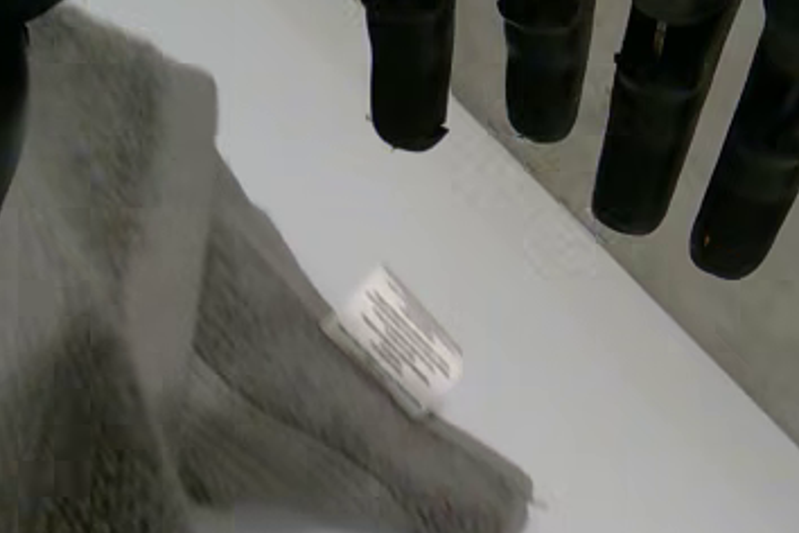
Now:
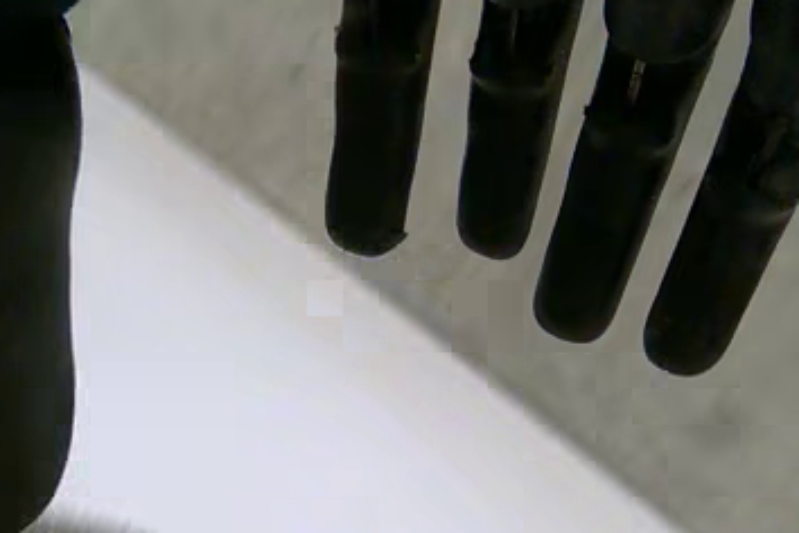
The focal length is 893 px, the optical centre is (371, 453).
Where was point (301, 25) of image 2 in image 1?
out of view
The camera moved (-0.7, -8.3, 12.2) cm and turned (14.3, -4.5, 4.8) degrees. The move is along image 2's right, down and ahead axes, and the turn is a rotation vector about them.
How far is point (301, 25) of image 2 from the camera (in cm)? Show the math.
Same point in image 1: out of view, so can't triangulate
Estimated depth ≈ 69.0 cm
